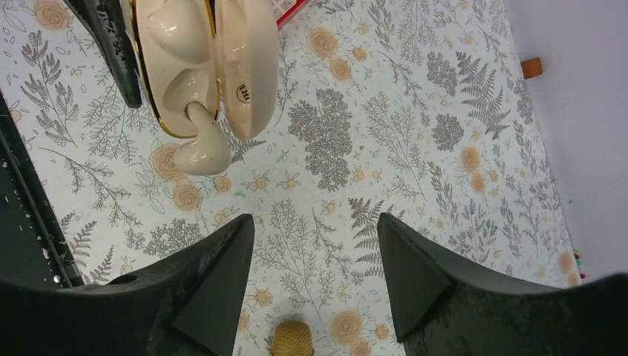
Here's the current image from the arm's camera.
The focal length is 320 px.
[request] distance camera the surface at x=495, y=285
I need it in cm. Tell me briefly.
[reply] That's 6.6cm.
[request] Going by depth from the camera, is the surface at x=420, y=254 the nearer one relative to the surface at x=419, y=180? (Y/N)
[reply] Y
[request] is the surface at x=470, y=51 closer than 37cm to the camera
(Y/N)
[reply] N
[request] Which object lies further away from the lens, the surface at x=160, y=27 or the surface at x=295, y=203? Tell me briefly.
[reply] The farther one is the surface at x=295, y=203.
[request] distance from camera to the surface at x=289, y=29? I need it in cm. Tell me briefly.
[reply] About 39.8cm from the camera.
